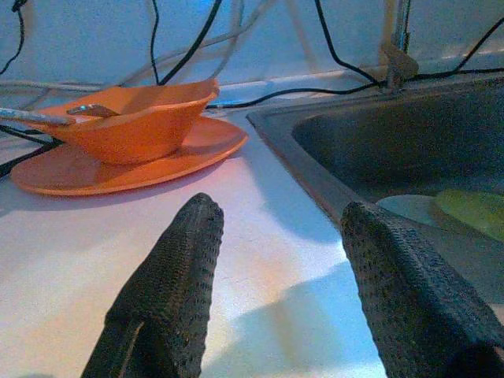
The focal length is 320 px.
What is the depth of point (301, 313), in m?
0.141
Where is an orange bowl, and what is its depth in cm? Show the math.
Pixel: (158, 116)
Edges: (41, 131), (196, 119)
Size in the image = √((196 - 41)² + (131 - 119)²) = 155 px
Real size ≈ 13.2 cm
Depth = focal length · real size / size in the image = 320 · 13.2 / 155 = 27.3 cm
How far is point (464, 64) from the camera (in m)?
0.579
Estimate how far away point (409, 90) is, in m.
0.521
